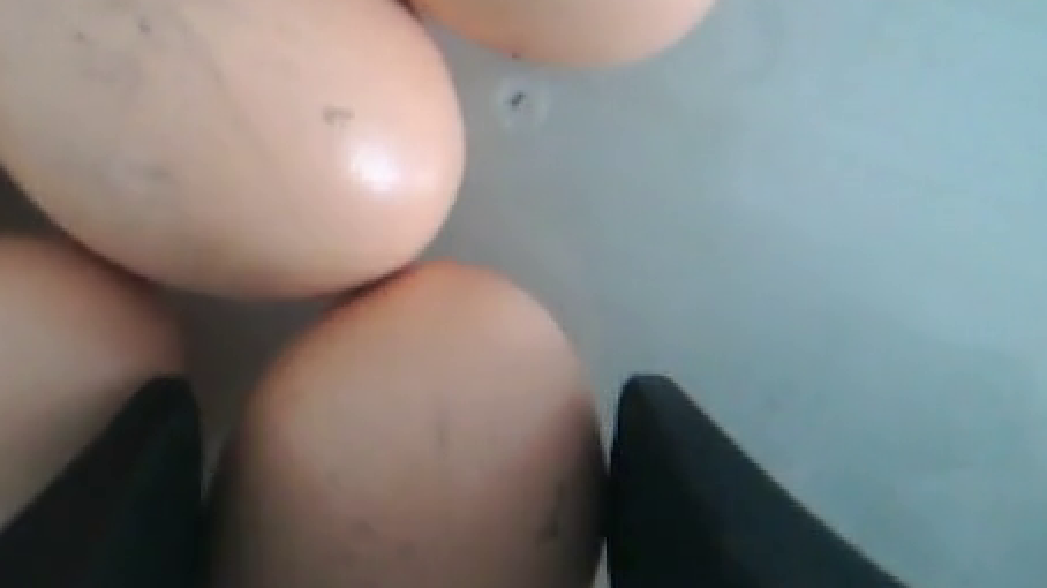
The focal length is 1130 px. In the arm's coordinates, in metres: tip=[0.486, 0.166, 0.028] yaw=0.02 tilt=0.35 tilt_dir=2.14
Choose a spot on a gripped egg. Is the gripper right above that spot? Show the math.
Gripped egg: at (409, 526)
Where the gripper would land: (410, 460)
Gap right in the image ≈ 0.003 m
Gap up in the image ≈ 0.002 m
Image right, in the arm's axes = (cos(yaw), sin(yaw)) = (cos(0.02), sin(0.02)) = (1.000, 0.020)
Image up, in the arm's axes = (-sin(yaw), cos(yaw)) = (-0.020, 1.000)
Move = gap right × image right + gap up × image up = 0.003 × (1.000, 0.020) + 0.002 × (-0.020, 1.000) = (0.003, 0.002) m
Goal = tip + move = (0.486, 0.166) + (0.003, 0.002) = (0.489, 0.168) m
Distance to move = √(0.003² + 0.002²) = 0.004 m
Lined up (within 0.02 m)? 0.004 < 0.02, so yes
